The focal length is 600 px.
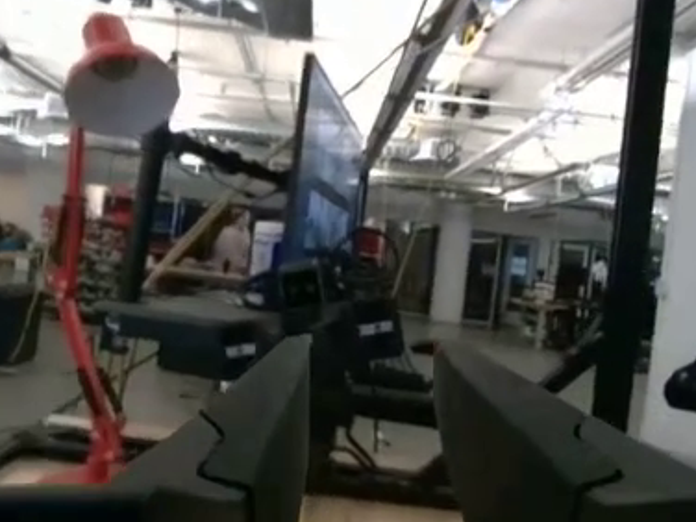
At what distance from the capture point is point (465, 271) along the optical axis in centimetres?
457.5

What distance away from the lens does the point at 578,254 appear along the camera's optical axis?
456.7 cm

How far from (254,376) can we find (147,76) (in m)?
0.634

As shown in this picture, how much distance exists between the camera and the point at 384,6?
11.038ft

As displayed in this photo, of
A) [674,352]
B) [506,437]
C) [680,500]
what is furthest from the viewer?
[674,352]

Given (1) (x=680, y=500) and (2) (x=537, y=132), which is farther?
(2) (x=537, y=132)

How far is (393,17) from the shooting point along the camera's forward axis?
3459mm

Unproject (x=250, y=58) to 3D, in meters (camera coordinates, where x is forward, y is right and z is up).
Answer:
(4.027, -0.664, 1.375)

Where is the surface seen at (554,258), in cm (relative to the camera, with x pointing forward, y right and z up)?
(456.8, 154.0, 2.2)

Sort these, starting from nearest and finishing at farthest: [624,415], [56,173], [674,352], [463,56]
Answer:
[624,415], [674,352], [463,56], [56,173]

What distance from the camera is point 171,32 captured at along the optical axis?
3817 mm

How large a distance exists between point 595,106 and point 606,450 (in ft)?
14.981

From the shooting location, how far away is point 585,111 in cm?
421.1

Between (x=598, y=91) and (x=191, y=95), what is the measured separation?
2859 mm

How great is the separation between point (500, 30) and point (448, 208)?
1426mm

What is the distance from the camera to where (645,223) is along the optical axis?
712mm

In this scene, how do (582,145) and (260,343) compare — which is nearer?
(260,343)

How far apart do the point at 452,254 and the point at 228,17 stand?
90.59 inches

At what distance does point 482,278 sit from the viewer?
457.1 centimetres

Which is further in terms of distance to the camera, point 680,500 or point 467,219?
point 467,219

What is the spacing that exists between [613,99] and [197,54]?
2829mm

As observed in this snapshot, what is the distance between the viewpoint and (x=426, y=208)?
15.035 feet

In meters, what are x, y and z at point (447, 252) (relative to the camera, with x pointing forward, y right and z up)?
(4.581, 0.740, 0.064)
